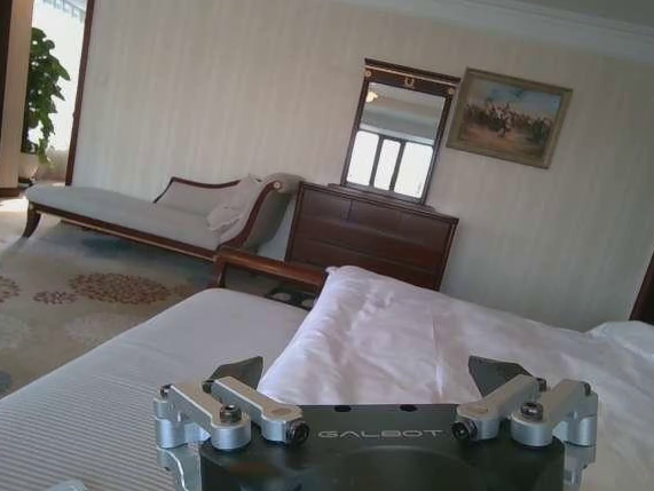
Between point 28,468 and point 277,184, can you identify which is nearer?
point 28,468

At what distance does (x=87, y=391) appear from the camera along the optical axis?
0.910 metres

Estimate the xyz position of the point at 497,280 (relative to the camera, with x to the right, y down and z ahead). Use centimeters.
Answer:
(136.7, 28.5, 356.5)

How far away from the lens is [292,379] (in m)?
0.785

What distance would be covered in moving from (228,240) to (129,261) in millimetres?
832

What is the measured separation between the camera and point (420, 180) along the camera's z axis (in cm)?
354.3

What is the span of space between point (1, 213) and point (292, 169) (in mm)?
2415

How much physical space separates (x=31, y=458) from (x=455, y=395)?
722 millimetres

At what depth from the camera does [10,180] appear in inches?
170.59

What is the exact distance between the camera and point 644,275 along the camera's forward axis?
3385 millimetres

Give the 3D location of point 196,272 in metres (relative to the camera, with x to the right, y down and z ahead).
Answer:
(-0.985, 0.209, 3.435)

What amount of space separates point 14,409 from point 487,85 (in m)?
3.480

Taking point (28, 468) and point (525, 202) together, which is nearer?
point (28, 468)

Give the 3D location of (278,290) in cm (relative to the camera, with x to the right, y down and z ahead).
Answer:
(-35.0, 32.7, 330.0)

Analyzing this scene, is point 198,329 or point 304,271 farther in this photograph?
point 304,271

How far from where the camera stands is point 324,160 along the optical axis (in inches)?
143.86

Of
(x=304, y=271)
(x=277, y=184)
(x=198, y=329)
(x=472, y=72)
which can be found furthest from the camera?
(x=472, y=72)

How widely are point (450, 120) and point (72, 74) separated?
11.957ft

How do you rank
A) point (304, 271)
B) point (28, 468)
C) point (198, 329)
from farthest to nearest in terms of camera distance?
point (304, 271) → point (198, 329) → point (28, 468)

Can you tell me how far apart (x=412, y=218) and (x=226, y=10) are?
2203mm

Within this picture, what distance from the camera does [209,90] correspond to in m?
3.711

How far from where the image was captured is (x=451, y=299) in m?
1.665

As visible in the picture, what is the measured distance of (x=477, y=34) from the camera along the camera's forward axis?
11.081ft
